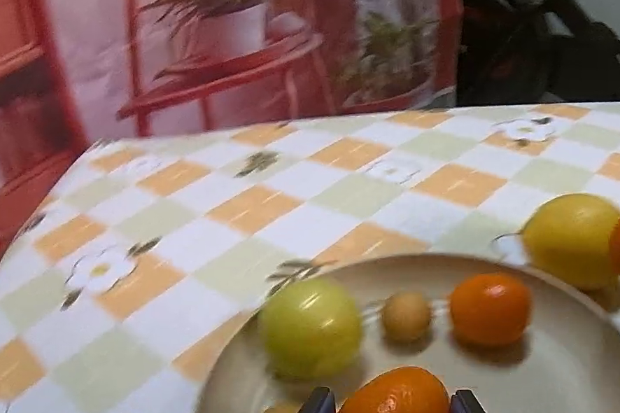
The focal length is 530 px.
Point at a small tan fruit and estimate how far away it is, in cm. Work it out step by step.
Location: (407, 317)
Endpoints: (405, 292), (405, 346)
Span in the image = 346 - 292 = 54 px
Actual span ≈ 2.6 cm
Distance = focal length · actual span / span in the image = 530 · 2.6 / 54 = 25.5 cm
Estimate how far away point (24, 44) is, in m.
0.54
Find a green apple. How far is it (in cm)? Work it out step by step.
Location: (313, 326)
Endpoints: (257, 329), (364, 329)
Span in the image = 364 - 257 = 107 px
Actual span ≈ 4.8 cm
Distance = focal length · actual span / span in the image = 530 · 4.8 / 107 = 23.8 cm
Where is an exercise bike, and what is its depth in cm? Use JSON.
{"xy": [596, 36], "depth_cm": 110.1}
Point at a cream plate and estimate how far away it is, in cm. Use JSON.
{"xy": [596, 358], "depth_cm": 23.8}
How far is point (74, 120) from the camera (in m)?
0.65
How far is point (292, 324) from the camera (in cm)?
22.5
